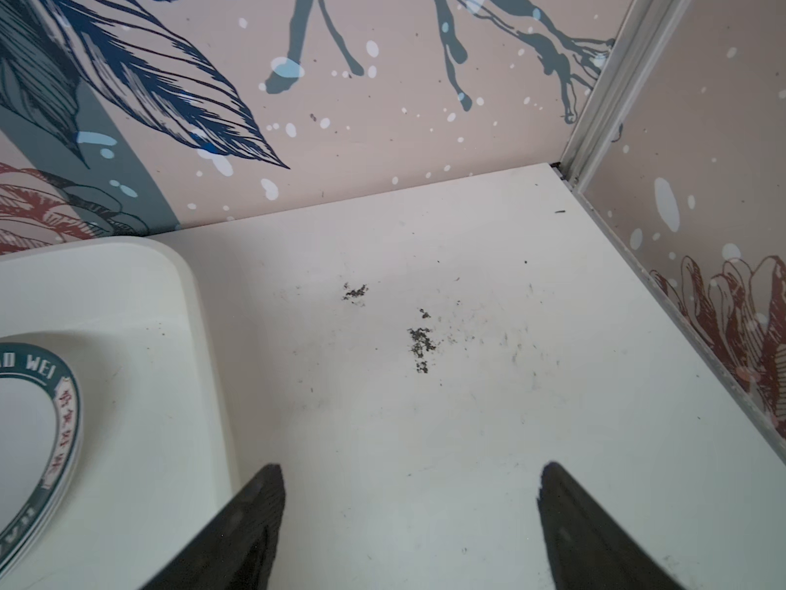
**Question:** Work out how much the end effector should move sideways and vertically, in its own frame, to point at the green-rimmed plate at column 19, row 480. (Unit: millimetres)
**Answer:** left 282 mm, down 134 mm

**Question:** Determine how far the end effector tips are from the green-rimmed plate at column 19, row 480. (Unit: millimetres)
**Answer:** 327 mm

